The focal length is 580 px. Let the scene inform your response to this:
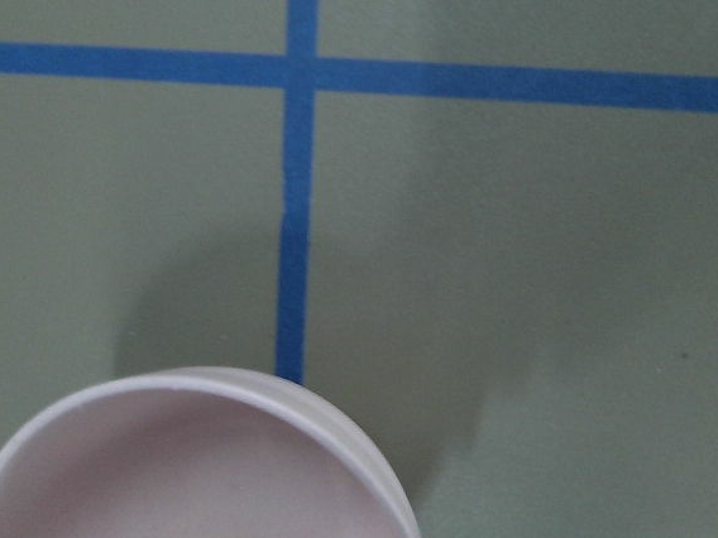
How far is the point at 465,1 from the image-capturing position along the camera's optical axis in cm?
18.5

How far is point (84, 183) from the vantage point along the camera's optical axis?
209 millimetres

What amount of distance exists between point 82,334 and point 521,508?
0.168 m

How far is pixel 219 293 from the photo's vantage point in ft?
0.675

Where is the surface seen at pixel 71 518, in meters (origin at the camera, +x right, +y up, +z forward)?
(-0.088, -0.076, 0.179)

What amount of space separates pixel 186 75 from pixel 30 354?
0.119 metres

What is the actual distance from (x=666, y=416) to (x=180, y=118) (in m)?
0.190

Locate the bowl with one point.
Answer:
[181, 474]

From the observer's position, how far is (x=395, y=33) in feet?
0.623

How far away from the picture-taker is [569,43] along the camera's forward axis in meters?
0.182

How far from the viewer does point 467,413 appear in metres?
0.197

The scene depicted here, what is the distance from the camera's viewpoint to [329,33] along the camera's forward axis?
0.632 feet

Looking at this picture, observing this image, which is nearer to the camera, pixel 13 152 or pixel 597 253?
pixel 597 253

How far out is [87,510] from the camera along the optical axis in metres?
0.183

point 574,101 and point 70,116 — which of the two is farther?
point 70,116

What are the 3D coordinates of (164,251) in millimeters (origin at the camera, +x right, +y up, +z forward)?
(-69, 6, 208)
